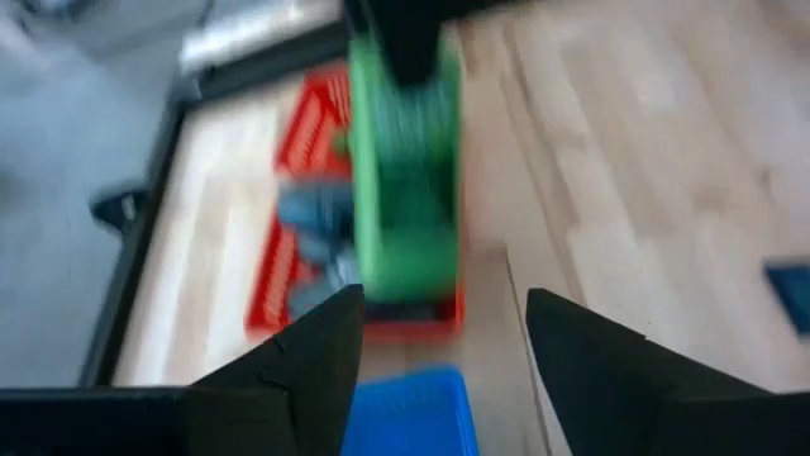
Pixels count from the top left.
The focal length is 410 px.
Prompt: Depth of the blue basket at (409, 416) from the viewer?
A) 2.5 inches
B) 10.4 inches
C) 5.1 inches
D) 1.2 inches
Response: B)

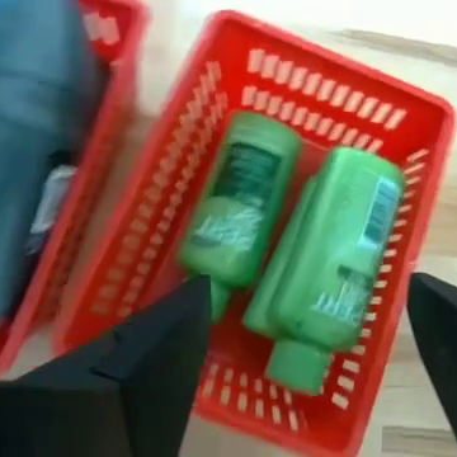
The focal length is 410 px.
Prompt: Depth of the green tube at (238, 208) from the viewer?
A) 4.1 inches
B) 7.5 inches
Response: B)

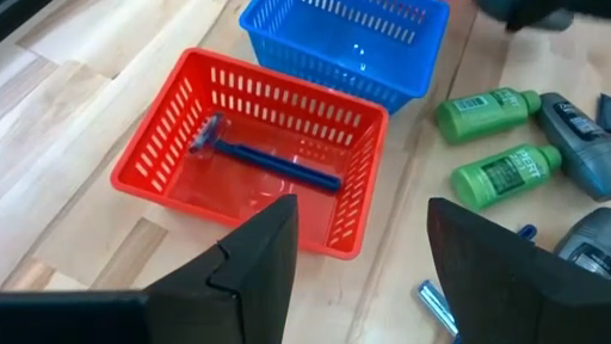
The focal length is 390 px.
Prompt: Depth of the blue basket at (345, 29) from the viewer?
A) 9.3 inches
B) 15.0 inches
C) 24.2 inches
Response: B)

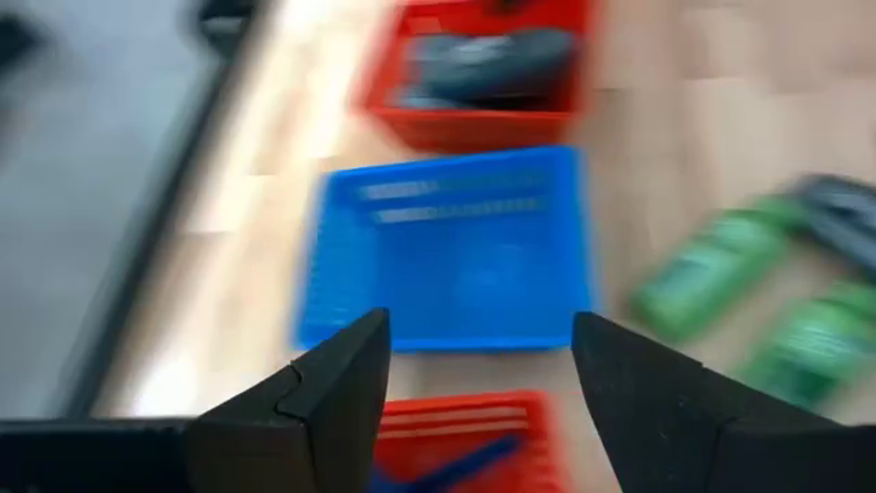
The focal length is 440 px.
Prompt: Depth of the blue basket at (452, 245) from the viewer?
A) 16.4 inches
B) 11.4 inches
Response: B)

